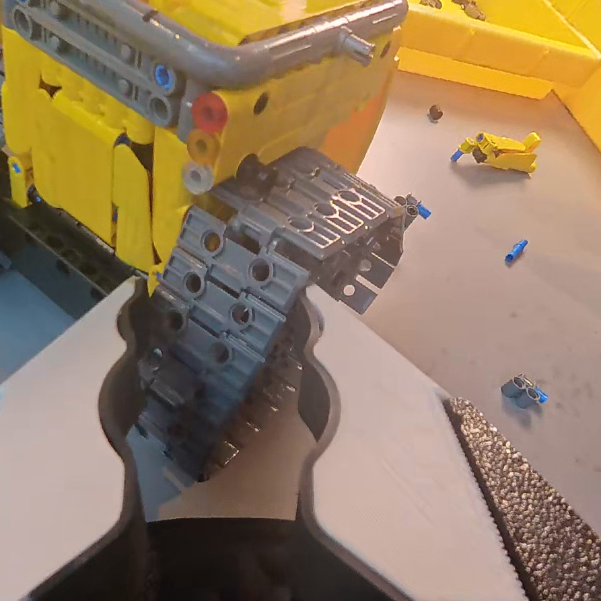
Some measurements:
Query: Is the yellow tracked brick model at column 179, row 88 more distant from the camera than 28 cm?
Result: No.
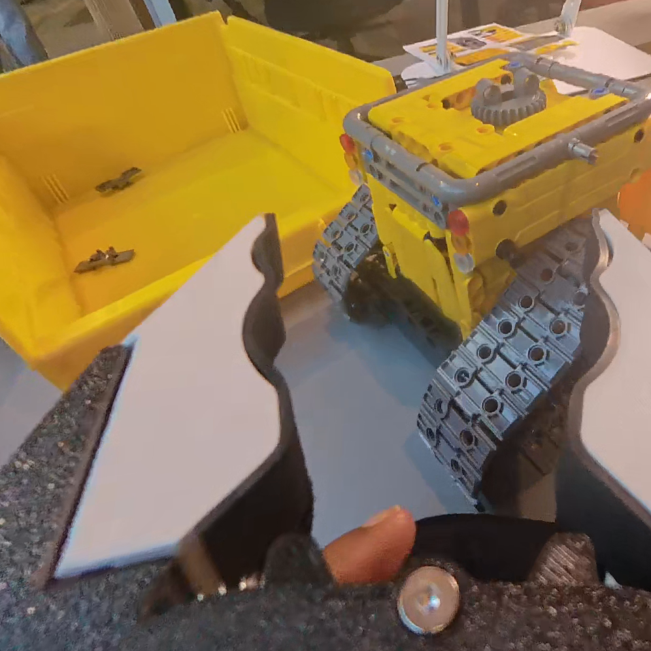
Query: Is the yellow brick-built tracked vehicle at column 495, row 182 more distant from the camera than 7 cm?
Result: Yes.
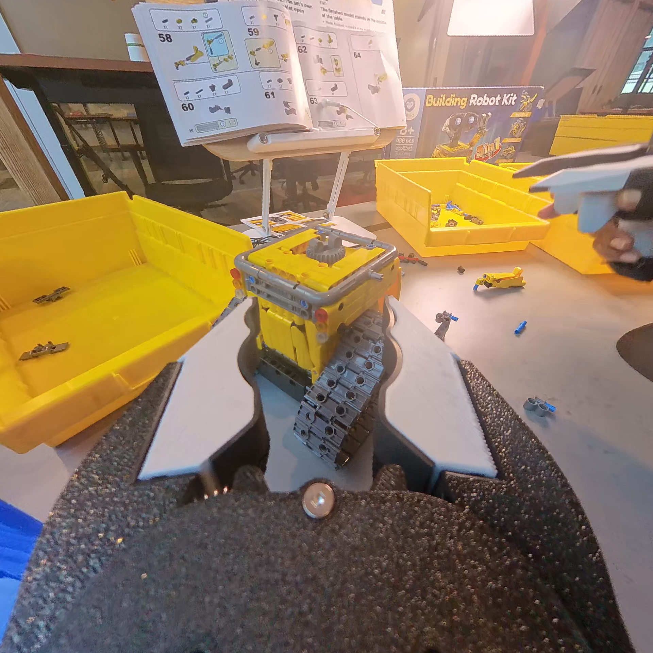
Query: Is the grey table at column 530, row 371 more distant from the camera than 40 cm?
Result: No.
